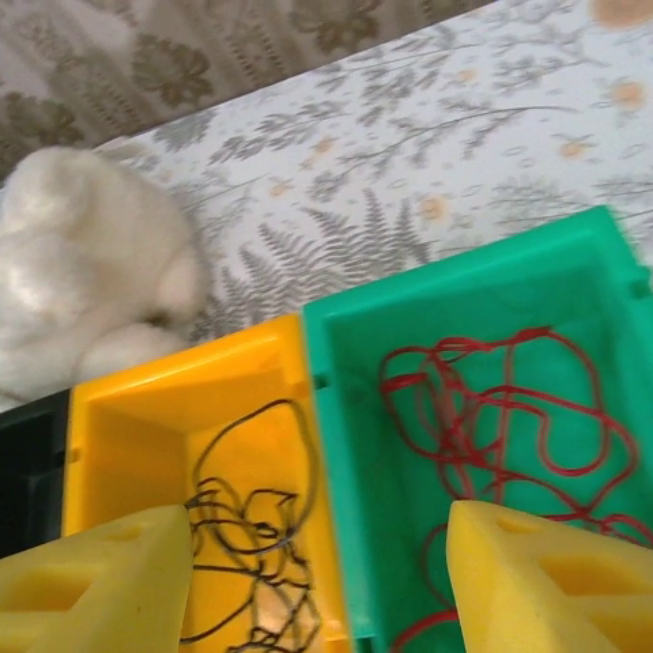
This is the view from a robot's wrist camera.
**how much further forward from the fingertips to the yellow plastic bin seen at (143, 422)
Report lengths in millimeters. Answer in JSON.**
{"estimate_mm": 159}

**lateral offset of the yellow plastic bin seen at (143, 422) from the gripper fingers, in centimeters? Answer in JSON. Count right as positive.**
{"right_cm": -8.8}

